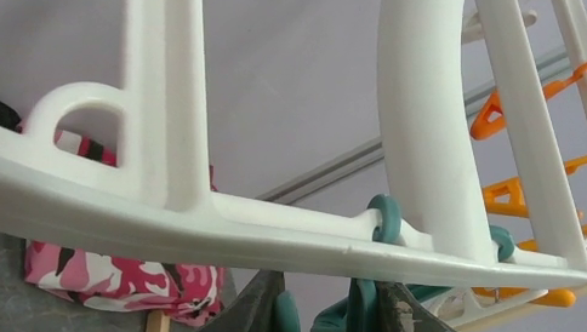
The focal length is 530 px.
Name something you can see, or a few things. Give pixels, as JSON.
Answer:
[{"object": "hanger", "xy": [175, 204]}]

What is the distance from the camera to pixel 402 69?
142mm

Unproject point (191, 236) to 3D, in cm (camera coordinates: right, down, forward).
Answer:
(-1.6, 1.1, 8.3)

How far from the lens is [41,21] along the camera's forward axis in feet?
1.630

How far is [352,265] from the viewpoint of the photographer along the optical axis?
0.355 feet

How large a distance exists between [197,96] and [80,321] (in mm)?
521

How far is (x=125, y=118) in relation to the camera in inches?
3.42

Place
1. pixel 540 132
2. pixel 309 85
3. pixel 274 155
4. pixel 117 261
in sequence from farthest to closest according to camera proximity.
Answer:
pixel 274 155 > pixel 309 85 > pixel 117 261 > pixel 540 132

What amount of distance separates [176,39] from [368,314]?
6.9cm

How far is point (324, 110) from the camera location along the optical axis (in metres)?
0.725

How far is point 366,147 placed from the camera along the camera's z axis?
0.826 m

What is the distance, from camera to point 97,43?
533 mm

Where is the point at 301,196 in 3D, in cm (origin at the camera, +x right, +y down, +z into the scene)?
(1.4, 5.3, 86.9)

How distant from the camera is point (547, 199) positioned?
189mm

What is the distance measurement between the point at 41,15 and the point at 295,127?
13.56 inches

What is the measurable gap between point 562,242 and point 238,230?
0.470ft

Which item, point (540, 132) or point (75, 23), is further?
point (75, 23)

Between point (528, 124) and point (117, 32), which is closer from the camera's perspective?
point (528, 124)
